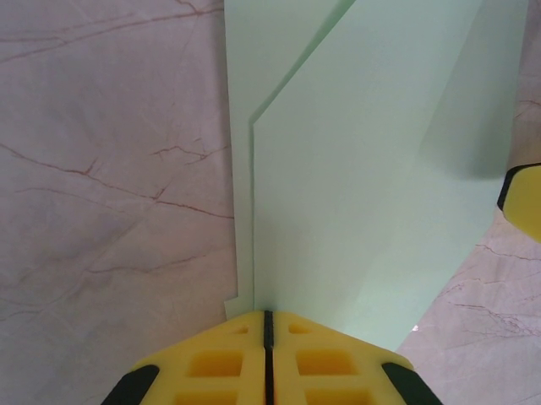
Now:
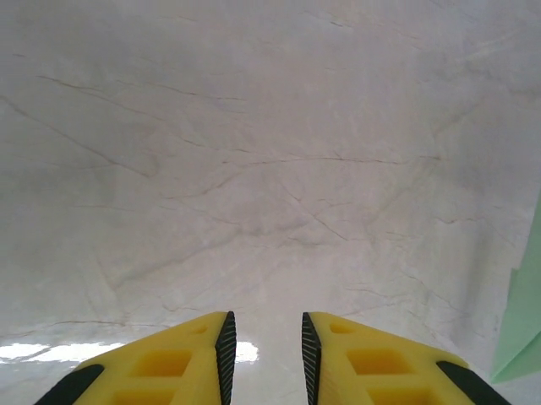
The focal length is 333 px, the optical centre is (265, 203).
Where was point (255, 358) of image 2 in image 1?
out of view
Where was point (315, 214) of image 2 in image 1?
[159, 193]
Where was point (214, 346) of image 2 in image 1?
on the gripper
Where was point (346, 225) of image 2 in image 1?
[265, 192]
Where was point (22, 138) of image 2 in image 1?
out of view
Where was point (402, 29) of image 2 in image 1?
out of view
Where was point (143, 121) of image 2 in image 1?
out of view
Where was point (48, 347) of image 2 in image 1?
out of view
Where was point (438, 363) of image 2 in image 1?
on the gripper
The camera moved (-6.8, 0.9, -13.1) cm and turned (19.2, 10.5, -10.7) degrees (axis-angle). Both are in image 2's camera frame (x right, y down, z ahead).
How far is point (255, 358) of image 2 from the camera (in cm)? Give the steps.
Same point in image 1: out of view, so can't triangulate
Estimated depth ≈ 18.2 cm
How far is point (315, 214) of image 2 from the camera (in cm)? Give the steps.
Same point in image 1: (159, 193)
Lens distortion: small
Without the rotation = (159, 193) rotated by (-19.2, -10.5, 10.7) degrees = (74, 283)
Parallax in x = 74 - 315 = -241 px
Pixels from centre = 74 - 265 = -191 px
Depth = (focal length * move right - pixels from centre * move ahead) / parallax = (333 * (-6.8) - (-191) * (-13.1)) / (-241) = (-2264.4 - 2502.1) / (-241) = -4766.5 / (-241) = 19.8 cm
